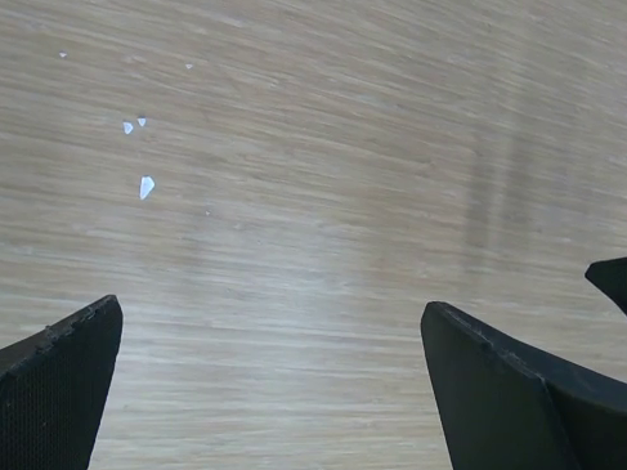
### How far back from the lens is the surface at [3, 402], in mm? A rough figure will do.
about 81 mm

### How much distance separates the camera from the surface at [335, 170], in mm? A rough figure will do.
about 404 mm

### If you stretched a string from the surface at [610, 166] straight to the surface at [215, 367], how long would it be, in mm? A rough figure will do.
about 444 mm

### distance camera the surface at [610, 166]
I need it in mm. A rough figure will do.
about 533 mm

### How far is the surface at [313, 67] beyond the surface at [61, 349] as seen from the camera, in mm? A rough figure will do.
about 289 mm

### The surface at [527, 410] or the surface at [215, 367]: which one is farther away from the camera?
the surface at [215, 367]

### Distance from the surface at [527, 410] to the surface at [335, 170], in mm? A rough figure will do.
about 325 mm

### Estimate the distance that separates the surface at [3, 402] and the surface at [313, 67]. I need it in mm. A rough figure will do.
about 353 mm

